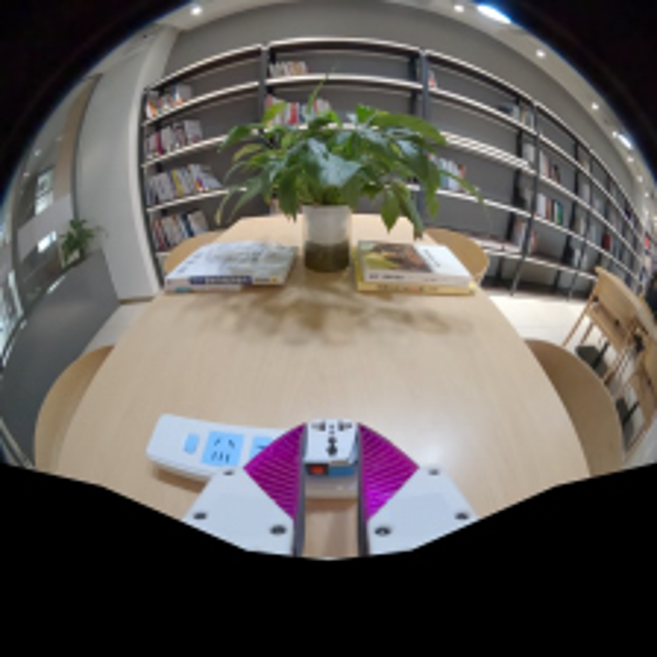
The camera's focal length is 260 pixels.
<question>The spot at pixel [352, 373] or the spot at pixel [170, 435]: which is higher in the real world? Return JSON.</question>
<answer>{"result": "spot at pixel [170, 435]"}</answer>
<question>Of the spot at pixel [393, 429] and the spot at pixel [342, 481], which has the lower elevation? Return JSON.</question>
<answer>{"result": "spot at pixel [393, 429]"}</answer>
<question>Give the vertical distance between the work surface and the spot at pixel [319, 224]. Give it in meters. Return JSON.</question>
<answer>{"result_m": 0.096}</answer>
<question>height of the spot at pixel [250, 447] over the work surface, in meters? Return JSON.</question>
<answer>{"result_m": 0.032}</answer>
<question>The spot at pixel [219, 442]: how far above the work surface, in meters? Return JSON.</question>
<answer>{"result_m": 0.031}</answer>
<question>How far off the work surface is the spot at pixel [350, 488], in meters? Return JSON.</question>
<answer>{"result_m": 0.029}</answer>
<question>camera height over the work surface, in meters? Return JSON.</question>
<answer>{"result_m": 0.218}</answer>
